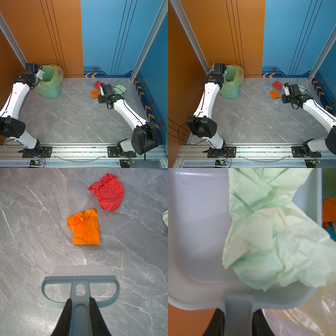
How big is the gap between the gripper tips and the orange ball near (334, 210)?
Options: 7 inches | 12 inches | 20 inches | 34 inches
12 inches
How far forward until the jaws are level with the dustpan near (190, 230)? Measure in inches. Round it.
1 inch
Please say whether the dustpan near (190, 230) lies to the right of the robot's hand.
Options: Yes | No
No
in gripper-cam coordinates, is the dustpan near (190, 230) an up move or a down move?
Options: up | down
up
